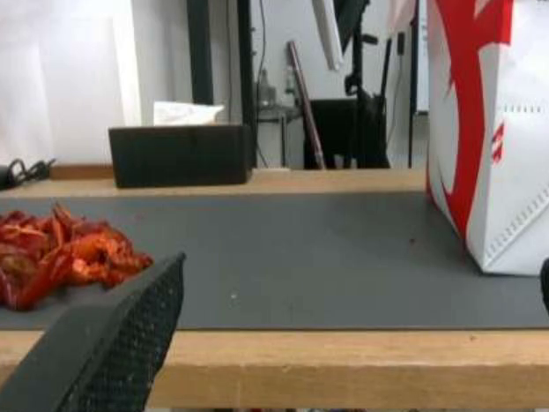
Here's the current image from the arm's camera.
What's the front-to-back distance from the spot at (446, 300) to the spot at (233, 3), relative to the camera, in cm? Roughly is fine. Answer in a sentence.
My estimate is 113 cm.
For the log: distance between the spot at (394, 388) and the spot at (446, 300), in cm? Roughly is fine. Tell me briefly.
Straight line: 8 cm.
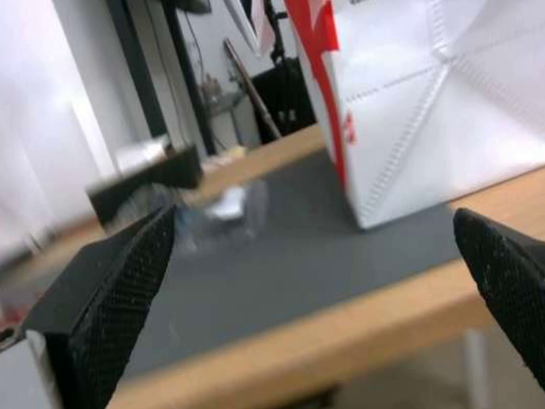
What's the front-to-back distance from the lid seen at (233, 209) to the spot at (7, 166), relative to the camera, in cm? Roughly is fine. Answer in a sentence.
My estimate is 41 cm.
For the log: distance between the bag seen at (450, 81) and the lid seen at (233, 209), in cm? Roughly is fine. Tell me briefly.
Straight line: 29 cm.
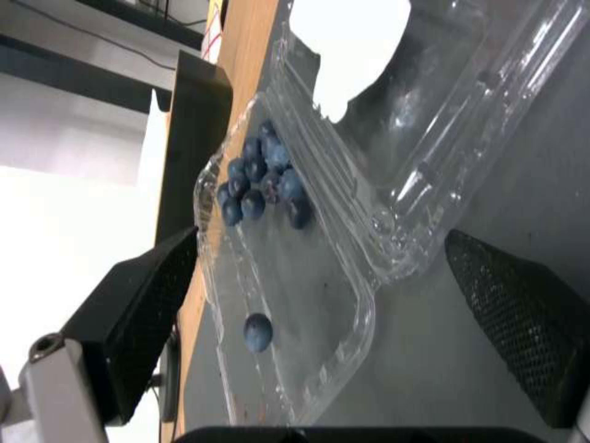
What's the front-to-back distance from the spot at (562, 242) to the tray seen at (288, 271), relative to the camera, in cm? Roughly is fine. Answer in a sentence.
My estimate is 15 cm.
For the log: distance between the spot at (573, 105) and the tray seen at (288, 271), in cm? Roughly is fine. Tell me briefly.
Straight line: 18 cm.
